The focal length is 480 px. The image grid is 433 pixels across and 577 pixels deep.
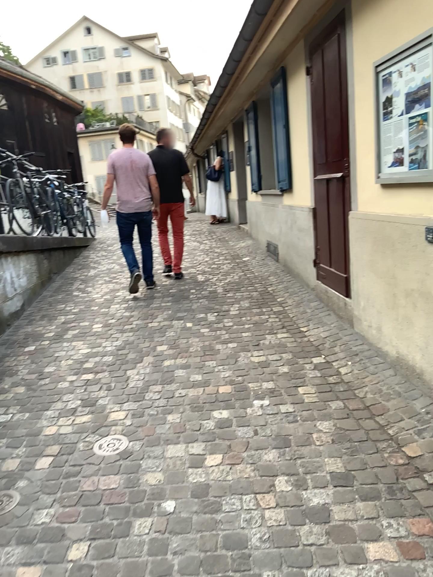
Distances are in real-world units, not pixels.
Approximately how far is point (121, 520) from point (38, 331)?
2824 millimetres

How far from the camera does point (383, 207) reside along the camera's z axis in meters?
2.99

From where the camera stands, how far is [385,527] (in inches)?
74.6

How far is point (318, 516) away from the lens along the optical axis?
198 centimetres

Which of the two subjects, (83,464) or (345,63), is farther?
(345,63)

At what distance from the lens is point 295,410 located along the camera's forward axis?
279 cm

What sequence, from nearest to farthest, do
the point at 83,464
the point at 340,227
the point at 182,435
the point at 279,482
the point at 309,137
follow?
the point at 279,482 → the point at 83,464 → the point at 182,435 → the point at 340,227 → the point at 309,137

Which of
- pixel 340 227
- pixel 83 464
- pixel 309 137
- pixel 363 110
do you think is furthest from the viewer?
pixel 309 137

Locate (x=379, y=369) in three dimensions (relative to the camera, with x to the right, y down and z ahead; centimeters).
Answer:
(105, 54, 313)

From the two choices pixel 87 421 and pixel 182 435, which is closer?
pixel 182 435

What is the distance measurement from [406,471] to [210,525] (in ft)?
3.07

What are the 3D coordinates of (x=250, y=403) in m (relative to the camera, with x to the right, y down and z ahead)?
(0.20, 0.71, 2.91)

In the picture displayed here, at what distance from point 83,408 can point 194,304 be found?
2.09 meters

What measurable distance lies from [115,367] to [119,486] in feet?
4.57

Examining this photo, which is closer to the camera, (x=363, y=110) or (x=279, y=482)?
(x=279, y=482)

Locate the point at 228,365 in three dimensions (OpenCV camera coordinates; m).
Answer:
(0.08, 0.57, 3.47)

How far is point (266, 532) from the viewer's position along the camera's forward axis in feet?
6.28

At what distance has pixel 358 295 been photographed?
3600mm

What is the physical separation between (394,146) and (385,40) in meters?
0.62

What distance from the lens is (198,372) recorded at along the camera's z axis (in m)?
3.40

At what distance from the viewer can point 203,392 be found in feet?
10.2

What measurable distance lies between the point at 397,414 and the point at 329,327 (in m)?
1.40

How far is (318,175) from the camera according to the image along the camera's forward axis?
4152 mm
